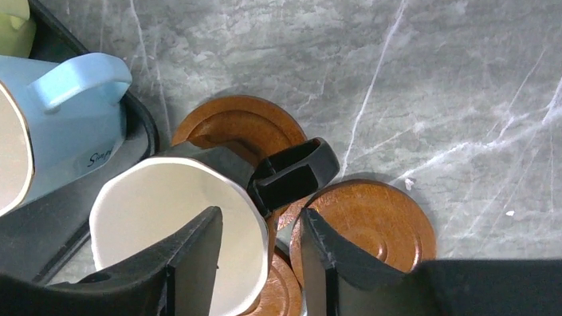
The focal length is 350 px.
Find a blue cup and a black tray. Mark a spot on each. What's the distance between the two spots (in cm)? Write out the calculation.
Blue cup: pixel (27, 115), depth ≈ 15.8 cm
Black tray: pixel (22, 245), depth ≈ 31.2 cm
Offset across the image ≈ 14.9 cm
Depth offset = 31.2 - 15.8 = 15.4 cm
Total distance = √(offset across the image² + depth offset²) = √(14.9² + 15.4²) = 21.4 cm
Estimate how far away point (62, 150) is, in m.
0.18
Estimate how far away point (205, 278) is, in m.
0.12
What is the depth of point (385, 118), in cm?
24.5
